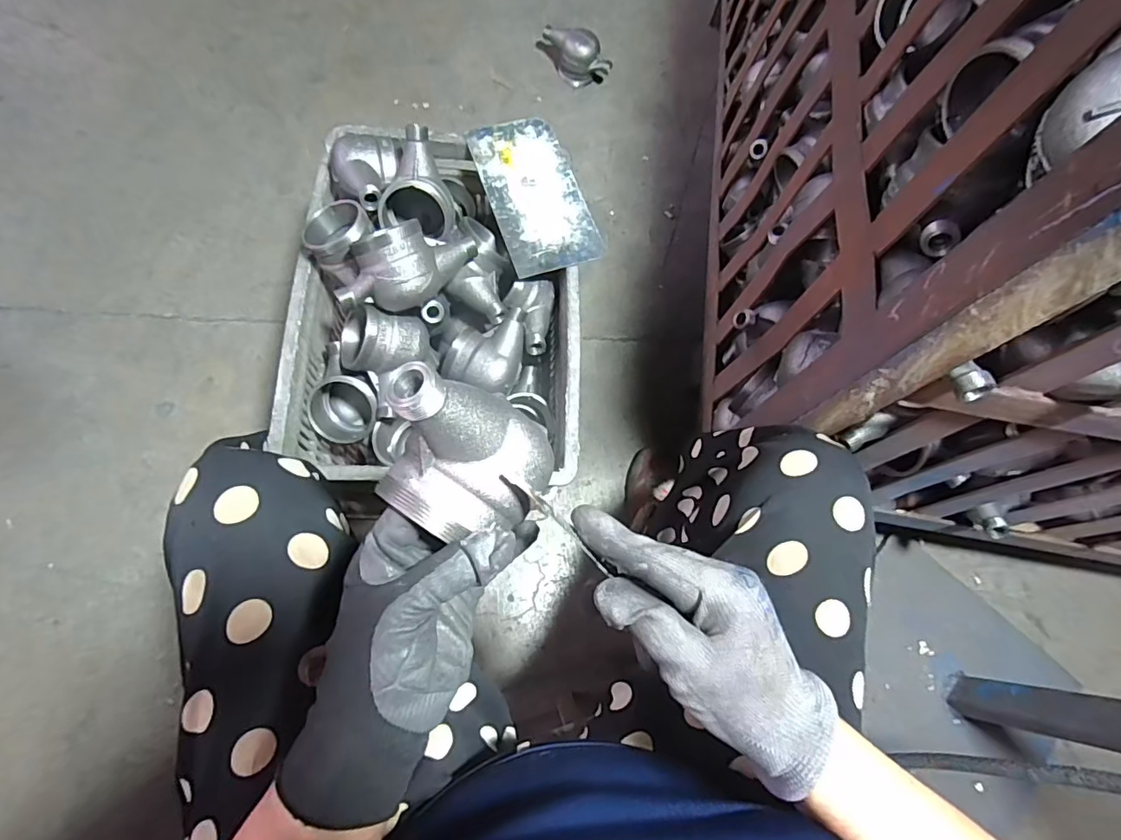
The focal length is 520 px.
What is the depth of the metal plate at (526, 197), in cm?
71.4
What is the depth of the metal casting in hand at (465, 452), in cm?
28.9
